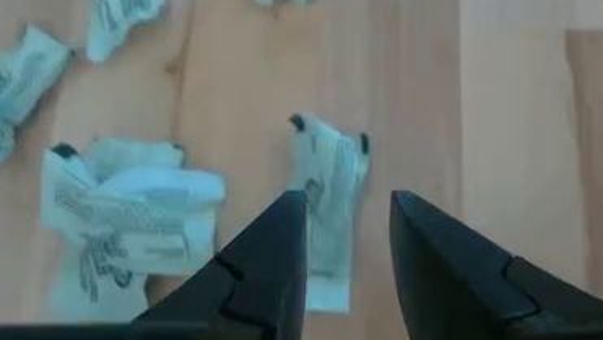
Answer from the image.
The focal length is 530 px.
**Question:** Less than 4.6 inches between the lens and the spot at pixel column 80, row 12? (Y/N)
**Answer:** N.

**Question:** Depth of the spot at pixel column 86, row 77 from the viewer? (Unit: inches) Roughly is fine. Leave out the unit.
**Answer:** 7

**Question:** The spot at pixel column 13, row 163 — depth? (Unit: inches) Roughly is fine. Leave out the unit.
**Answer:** 7

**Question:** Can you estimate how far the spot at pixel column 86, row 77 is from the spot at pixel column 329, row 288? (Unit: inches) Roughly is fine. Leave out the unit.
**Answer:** 4

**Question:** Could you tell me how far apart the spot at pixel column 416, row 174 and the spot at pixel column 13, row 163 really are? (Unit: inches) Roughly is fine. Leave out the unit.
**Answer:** 5

